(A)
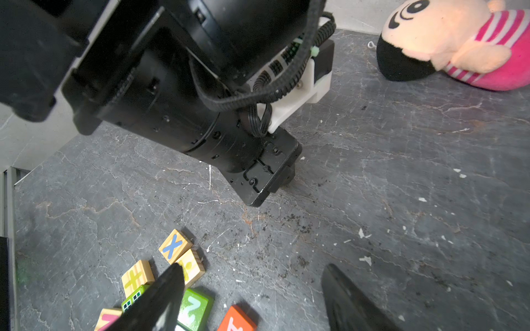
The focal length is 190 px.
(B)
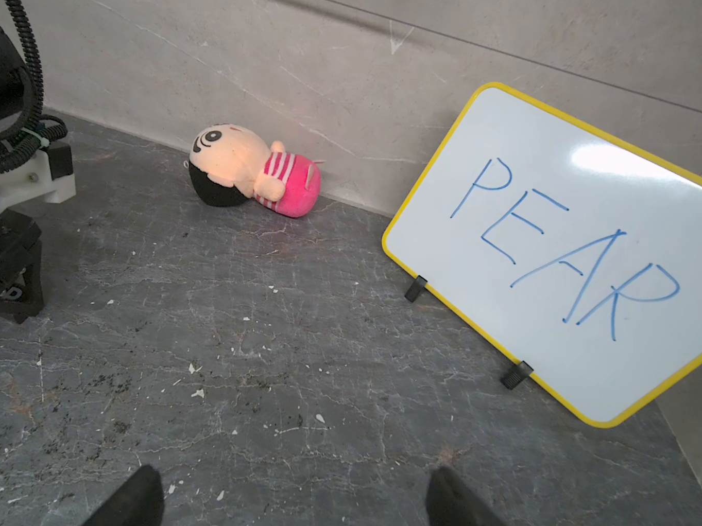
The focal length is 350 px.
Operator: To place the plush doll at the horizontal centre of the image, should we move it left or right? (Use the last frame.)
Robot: right
